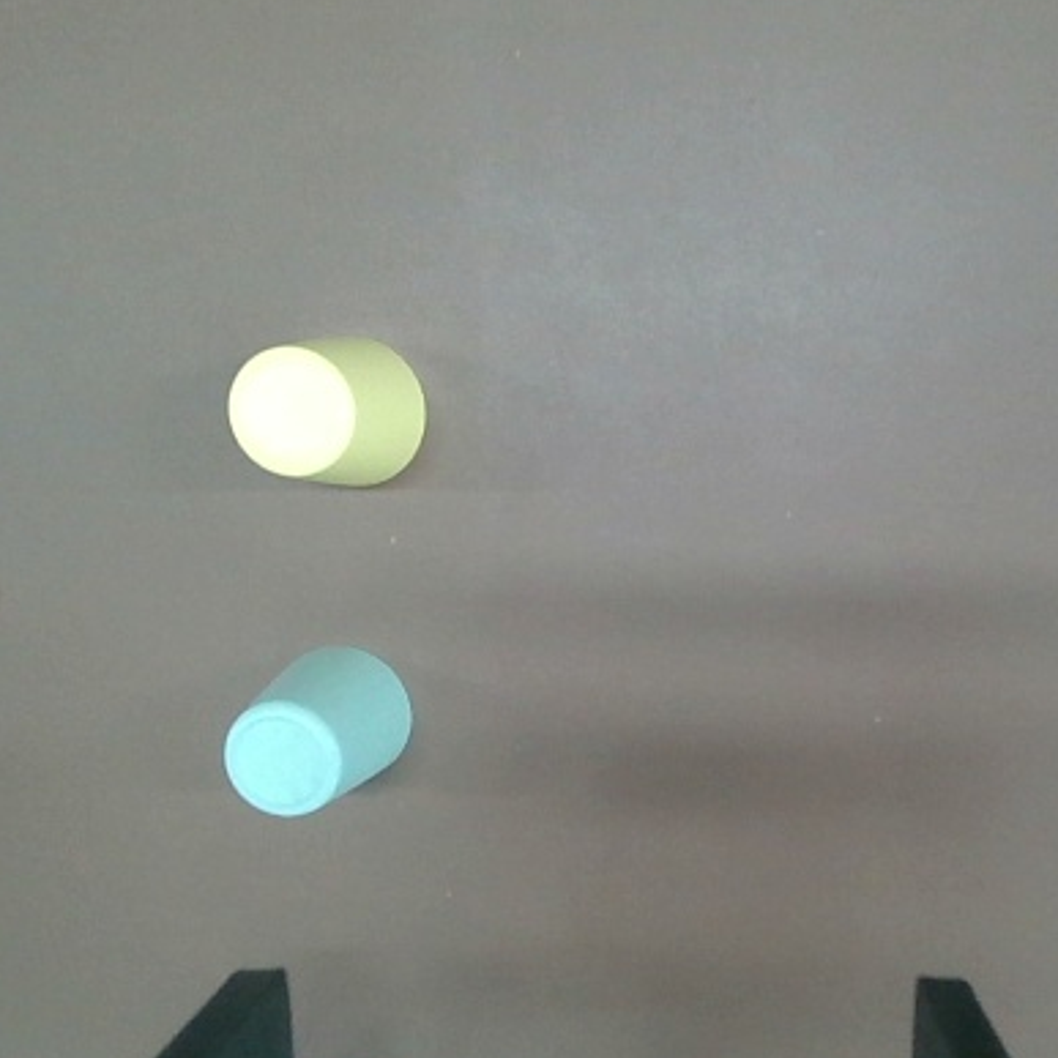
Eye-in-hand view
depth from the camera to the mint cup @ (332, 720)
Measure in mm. 496 millimeters.
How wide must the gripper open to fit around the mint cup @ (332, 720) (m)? 0.064 meters.
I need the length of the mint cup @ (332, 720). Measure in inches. 3.8 inches.
